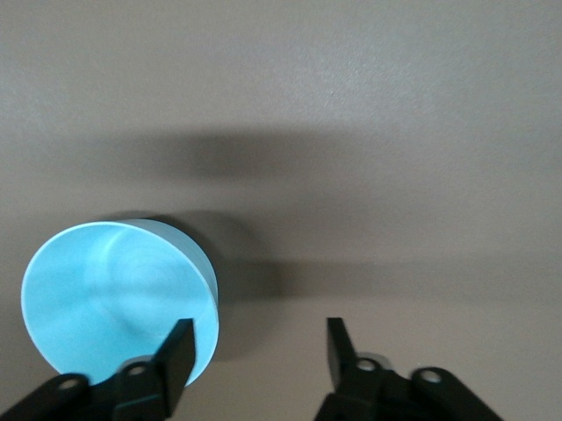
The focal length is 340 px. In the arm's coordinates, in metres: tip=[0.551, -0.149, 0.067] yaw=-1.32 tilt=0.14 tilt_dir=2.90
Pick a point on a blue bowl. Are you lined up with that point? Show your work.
Blue bowl: at (108, 288)
Where the gripper would land: (274, 270)
Gap right in the picture ≈ -0.120 m
Gap up in the picture ≈ -0.015 m
Picture right, in the arm's axes = (cos(yaw), sin(yaw)) = (cos(-1.32), sin(-1.32)) = (0.248, -0.969)
Picture up, in the arm's axes = (-sin(yaw), cos(yaw)) = (0.969, 0.248)
Move = gap right × picture right + gap up × picture up = -0.120 × (0.248, -0.969) + (-0.015) × (0.969, 0.248) = (-0.044, 0.113) m
Target = tip + move = (0.551, -0.149) + (-0.044, 0.113) = (0.507, -0.036) m
Distance to move = √((-0.044)² + 0.113²) = 0.121 m
Lined up (within 0.02 m)? 0.121 ≥ 0.02, so no
